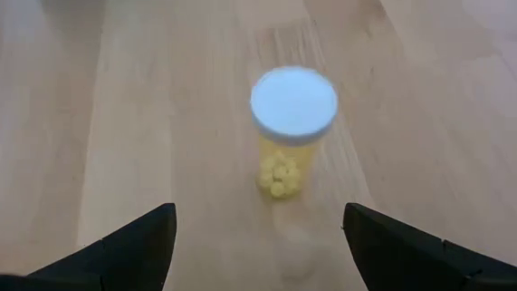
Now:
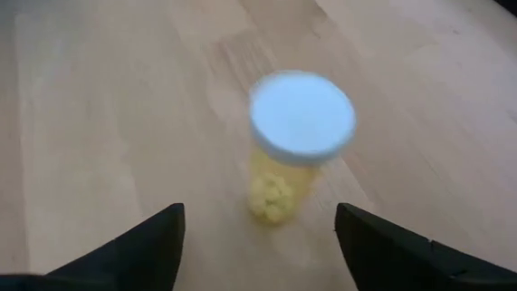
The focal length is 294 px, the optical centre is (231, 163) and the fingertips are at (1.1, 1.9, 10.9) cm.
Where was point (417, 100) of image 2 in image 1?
[454, 109]
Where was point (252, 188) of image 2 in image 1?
[263, 164]
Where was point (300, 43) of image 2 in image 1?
[350, 39]
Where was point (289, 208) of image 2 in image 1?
[293, 186]
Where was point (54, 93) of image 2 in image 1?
[125, 57]
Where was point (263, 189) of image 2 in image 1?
[272, 167]
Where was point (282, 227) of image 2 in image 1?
[285, 202]
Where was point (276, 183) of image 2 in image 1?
[285, 163]
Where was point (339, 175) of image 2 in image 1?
[349, 165]
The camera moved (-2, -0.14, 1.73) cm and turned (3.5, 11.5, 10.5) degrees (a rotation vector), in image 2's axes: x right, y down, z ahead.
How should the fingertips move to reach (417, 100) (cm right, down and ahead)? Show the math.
Same point in image 1: (454, 109)
Lens distortion: small
Without the rotation = (454, 109) rotated by (-3.5, -11.5, -10.5) degrees = (361, 103)
Disparity in x = 361 - 417 = -56 px
Pixels from centre = 361 - 231 = 130 px
Depth = (focal length * move right - pixels from centre * move ahead) / disparity = (294 * (-2) - 130 * 1.73) / (-56) = (-588 - 224.9) / (-56) = -812.9 / (-56) = 14.5 cm
Right of the camera ≈ 9.3 cm
Down from the camera ≈ -3.2 cm
Offset = (right, down, depth) - fingertips = (9.3, -3.2, 14.5) - (1.1, 1.9, 10.9) = (8.2, -5.1, 3.6) cm
Between the fingers? no
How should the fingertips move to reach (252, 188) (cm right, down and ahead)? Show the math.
Same point in image 1: (263, 164)
Lens distortion: small
Without the rotation = (263, 164) rotated by (-3.5, -11.5, -10.5) degrees = (205, 181)
Disparity in x = 205 - 252 = -47 px
Pixels from centre = 205 - 231 = -26 px
Depth = (focal length * move right - pixels from centre * move ahead) / disparity = (294 * (-2) - (-26) * 1.73) / (-47) = (-588 - (-44.98)) / (-47) = -543.02 / (-47) = 11.6 cm
Right of the camera = (x - centre x) * depth / focal length = (252 - 231) * 11.6 / 294 = 0.8 cm
Down from the camera = (y - centre y) * depth / focal length = (188 - 163) * 11.6 / 294 = 1.0 cm
Offset = (right, down, depth) - fingertips = (0.8, 1.0, 11.6) - (1.1, 1.9, 10.9) = (-0.3, -0.9, 0.7) cm
Between the fingers? maybe
